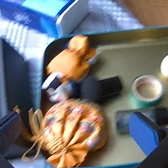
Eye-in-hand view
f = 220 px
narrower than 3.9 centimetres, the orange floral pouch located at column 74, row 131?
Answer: No
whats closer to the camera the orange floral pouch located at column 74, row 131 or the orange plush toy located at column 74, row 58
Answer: The orange floral pouch
